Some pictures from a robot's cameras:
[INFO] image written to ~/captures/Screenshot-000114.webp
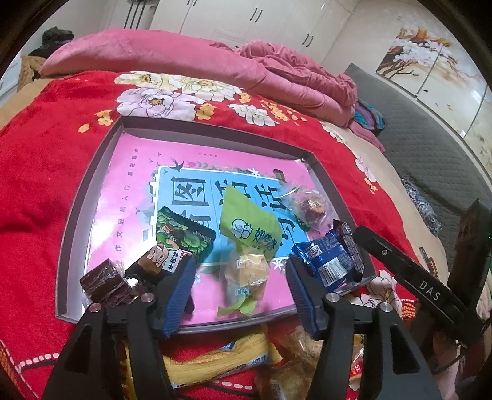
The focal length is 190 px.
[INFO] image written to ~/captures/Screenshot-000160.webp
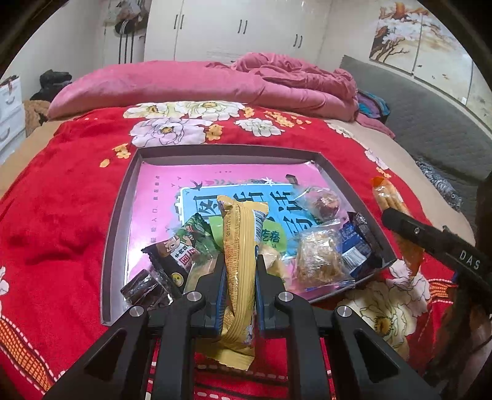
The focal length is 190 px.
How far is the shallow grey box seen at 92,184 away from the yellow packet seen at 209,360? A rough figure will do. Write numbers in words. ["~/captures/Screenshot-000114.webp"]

Seven inches.

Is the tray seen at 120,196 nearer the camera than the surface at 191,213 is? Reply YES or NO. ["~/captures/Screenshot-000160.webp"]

YES.

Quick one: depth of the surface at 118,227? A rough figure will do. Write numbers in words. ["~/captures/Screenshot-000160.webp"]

Six inches.

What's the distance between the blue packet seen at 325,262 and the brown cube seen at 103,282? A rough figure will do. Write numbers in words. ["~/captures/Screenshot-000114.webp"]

Seven inches.

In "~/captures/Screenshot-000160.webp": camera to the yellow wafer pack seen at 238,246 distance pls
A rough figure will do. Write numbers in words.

Four inches.

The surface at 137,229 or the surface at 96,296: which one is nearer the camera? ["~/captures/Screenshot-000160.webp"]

The surface at 96,296.

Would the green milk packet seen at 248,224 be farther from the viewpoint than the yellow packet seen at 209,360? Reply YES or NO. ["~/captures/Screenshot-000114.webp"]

YES.

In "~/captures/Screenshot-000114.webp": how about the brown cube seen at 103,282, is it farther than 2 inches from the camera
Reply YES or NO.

YES.

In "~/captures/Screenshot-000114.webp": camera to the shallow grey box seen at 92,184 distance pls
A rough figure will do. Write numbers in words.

Five inches.

